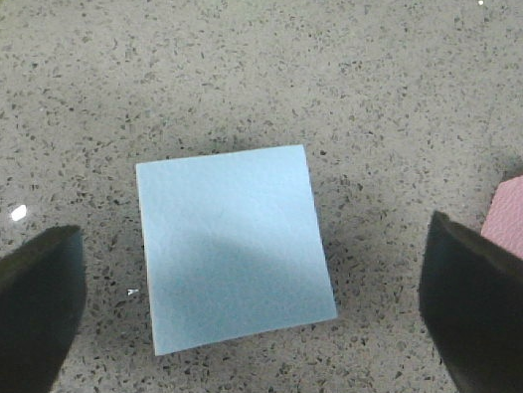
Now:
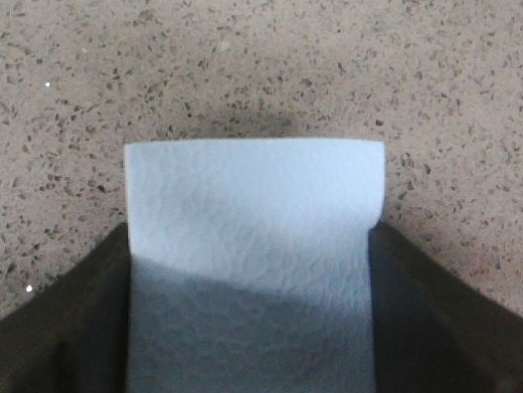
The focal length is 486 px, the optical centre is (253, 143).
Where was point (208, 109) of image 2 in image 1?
[195, 143]
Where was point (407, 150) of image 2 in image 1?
[344, 173]
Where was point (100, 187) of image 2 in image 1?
[116, 201]
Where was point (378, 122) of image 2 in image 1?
[322, 152]
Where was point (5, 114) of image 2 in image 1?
[46, 148]
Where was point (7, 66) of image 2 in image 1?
[48, 113]
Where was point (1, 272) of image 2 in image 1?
hidden
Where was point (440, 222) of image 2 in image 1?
[371, 226]
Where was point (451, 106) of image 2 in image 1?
[377, 141]
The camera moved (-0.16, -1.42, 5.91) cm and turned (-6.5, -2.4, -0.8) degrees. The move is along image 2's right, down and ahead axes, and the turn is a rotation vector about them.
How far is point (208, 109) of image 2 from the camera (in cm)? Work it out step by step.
In image 1: (195, 143)
Lens distortion: small
Without the rotation = (195, 143) rotated by (6.5, 2.4, 0.8) degrees = (216, 87)
Parallax in y = 87 − 109 = -22 px
Pixels from centre = 87 − 143 = -56 px
Depth = (focal length × move down − pixels from centre × move ahead) ÷ parallax = (486 × (-1.42) − (-56) × 5.91) ÷ (-22) = (-690.12 − (-330.96)) ÷ (-22) = -359.16 ÷ (-22) = 16.3 cm
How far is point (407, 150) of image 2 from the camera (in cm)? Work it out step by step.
In image 1: (344, 173)
Lens distortion: small
Without the rotation = (344, 173) rotated by (6.5, 2.4, 0.8) degrees = (365, 119)
Parallax in x = 365 − 407 = -42 px
Pixels from centre = 365 − 253 = 112 px
Depth = (focal length × move right − pixels from centre × move ahead) ÷ parallax = (486 × (-0.16) − 112 × 5.91) ÷ (-42) = (-77.76 − 661.92) ÷ (-42) = -739.68 ÷ (-42) = 17.6 cm
